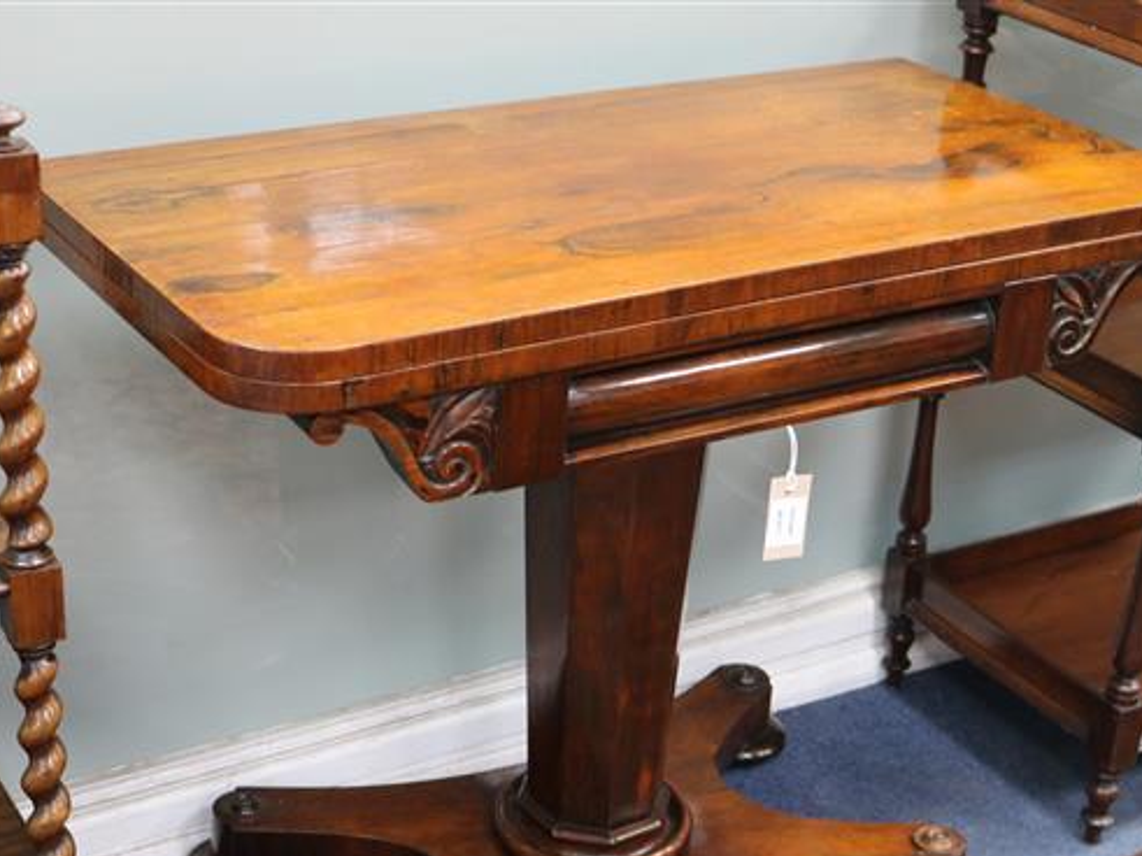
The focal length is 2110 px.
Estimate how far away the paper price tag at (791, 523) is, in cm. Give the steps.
Opposite edges: (792, 473), (782, 560)
Real span ≈ 8.7 cm
Span in the image = √((792 - 782)² + (560 - 473)²) = 88 px
Depth = focal length · real span / span in the image = 2110 · 8.7 / 88 = 208.6 cm
